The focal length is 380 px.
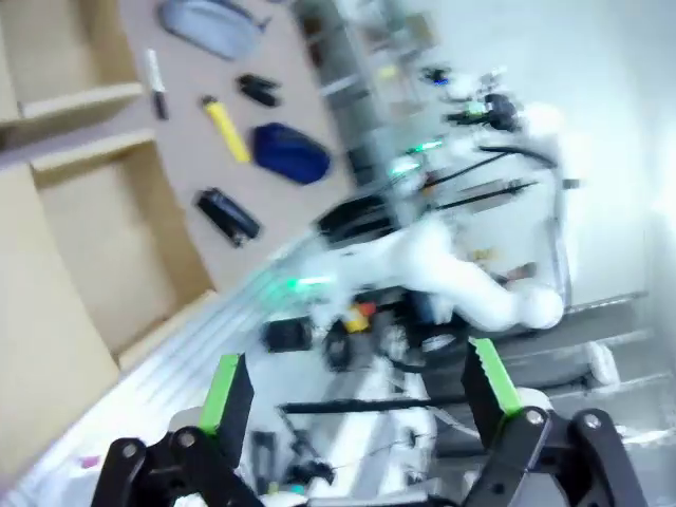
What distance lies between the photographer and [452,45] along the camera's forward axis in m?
2.844

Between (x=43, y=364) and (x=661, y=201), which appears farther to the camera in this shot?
(x=661, y=201)

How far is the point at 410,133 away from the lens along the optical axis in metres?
2.504

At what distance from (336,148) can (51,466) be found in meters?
1.034

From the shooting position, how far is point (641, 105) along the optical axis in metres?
2.212

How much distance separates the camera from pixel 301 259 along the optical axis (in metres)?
1.067

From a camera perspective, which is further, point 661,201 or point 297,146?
point 661,201

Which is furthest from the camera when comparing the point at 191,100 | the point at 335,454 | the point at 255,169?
the point at 335,454

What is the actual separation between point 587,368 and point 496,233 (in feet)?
10.039

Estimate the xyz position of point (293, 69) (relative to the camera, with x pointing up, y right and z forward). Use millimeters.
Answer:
(514, -122, 943)

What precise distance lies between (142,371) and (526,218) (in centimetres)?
332.1

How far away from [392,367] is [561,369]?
221.0 centimetres

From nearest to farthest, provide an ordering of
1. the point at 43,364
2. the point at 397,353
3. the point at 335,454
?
the point at 43,364, the point at 335,454, the point at 397,353

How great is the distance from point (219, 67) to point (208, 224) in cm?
34.1

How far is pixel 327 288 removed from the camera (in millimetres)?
1015

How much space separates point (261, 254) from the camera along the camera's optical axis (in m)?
0.726

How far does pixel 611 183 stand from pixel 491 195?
65.11 inches

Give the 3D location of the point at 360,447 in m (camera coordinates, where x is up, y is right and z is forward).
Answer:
(-0.534, 0.064, 0.999)

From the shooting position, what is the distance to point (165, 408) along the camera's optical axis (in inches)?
24.07

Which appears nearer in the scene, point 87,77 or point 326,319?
point 87,77

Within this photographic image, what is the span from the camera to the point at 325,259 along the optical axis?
1029mm

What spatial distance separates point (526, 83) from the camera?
2751mm

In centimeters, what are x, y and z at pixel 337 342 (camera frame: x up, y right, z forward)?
(-25.2, -0.2, 114.1)
